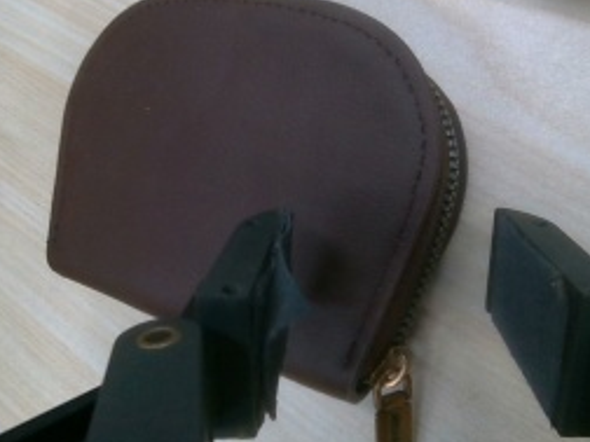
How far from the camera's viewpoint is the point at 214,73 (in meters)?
0.126

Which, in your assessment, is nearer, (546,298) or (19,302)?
(546,298)

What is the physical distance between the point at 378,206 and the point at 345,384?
0.129 feet

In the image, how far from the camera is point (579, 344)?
0.218ft

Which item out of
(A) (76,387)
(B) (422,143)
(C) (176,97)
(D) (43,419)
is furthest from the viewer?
(A) (76,387)

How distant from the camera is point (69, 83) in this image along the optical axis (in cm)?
19.0

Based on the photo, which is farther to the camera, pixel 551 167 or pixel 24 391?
pixel 24 391

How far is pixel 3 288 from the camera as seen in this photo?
202mm

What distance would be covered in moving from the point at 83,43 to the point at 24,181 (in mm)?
56

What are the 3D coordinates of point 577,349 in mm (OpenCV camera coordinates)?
(39, 18, 67)

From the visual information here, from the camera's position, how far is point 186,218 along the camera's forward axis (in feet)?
0.421

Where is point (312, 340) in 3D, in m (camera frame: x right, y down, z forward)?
(0.004, 0.026, 0.113)

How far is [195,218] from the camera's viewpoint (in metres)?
0.127

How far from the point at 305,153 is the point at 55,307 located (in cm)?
12.4

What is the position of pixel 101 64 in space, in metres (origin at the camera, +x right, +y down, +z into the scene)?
(-0.052, -0.043, 0.143)

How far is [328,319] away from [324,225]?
0.020 metres

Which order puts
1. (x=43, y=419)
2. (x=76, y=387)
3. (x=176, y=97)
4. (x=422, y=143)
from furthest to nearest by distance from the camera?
(x=76, y=387) > (x=176, y=97) > (x=422, y=143) > (x=43, y=419)

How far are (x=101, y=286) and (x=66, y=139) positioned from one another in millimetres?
43

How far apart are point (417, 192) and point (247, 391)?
0.054 m

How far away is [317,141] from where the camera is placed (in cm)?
11.3

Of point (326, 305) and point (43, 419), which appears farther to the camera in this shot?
point (326, 305)

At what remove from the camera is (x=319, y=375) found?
0.113 meters

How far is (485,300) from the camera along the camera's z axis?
0.397ft
